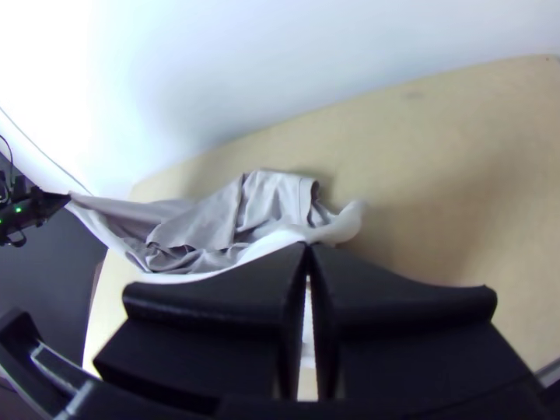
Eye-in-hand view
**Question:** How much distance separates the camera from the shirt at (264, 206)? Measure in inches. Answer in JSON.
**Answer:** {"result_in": 15.9}

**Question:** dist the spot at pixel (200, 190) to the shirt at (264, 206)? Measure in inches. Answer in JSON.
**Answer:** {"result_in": 9.0}

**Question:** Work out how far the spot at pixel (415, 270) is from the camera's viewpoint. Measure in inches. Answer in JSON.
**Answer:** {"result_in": 10.0}

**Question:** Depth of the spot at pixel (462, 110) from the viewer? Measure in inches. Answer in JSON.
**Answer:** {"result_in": 11.9}

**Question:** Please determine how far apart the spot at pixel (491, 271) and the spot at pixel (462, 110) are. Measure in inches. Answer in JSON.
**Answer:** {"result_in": 9.4}

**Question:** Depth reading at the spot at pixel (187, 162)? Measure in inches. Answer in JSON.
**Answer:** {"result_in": 27.1}

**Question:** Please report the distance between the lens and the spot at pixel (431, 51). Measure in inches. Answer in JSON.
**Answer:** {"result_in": 13.8}

